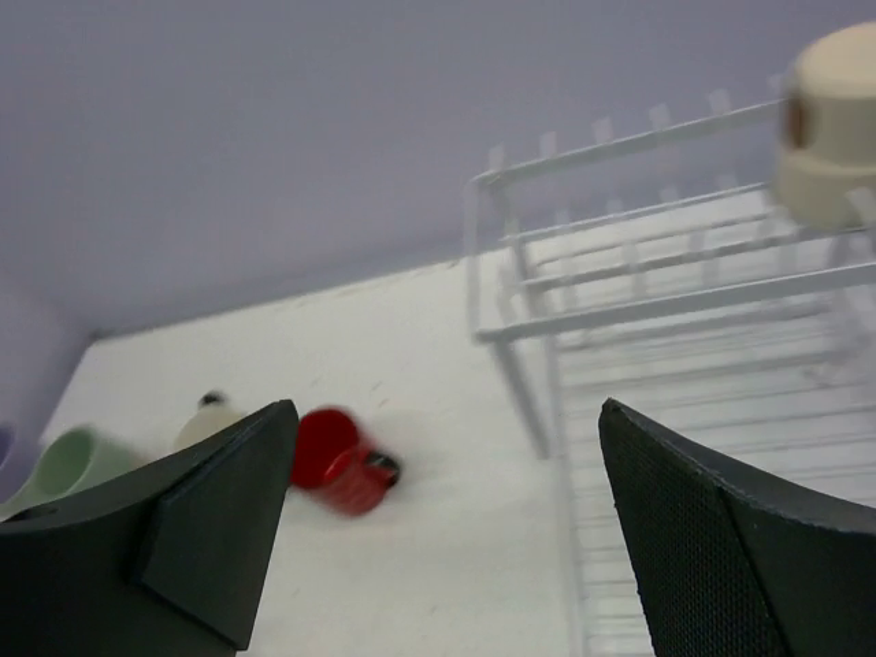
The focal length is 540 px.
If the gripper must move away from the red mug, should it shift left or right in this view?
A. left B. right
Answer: B. right
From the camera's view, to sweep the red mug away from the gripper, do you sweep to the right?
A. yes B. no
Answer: B. no
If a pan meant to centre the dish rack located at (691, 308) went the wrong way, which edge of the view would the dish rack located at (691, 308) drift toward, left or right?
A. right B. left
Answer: A. right
